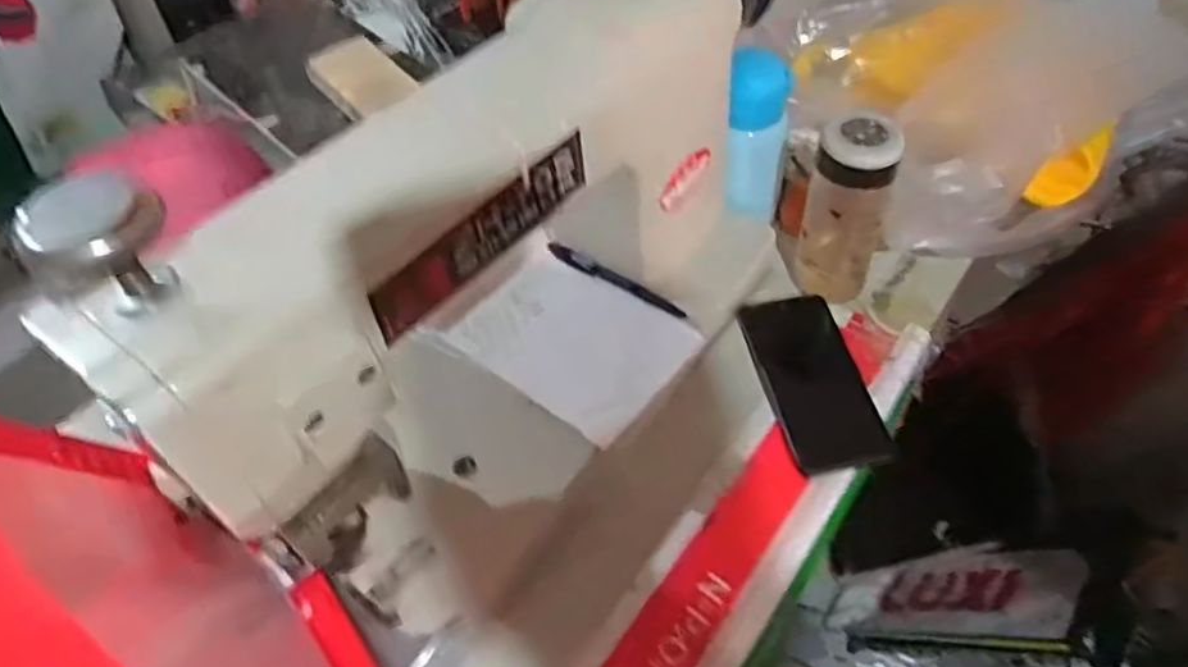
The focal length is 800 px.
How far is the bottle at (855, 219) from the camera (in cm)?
68.4
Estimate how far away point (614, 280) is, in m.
0.666
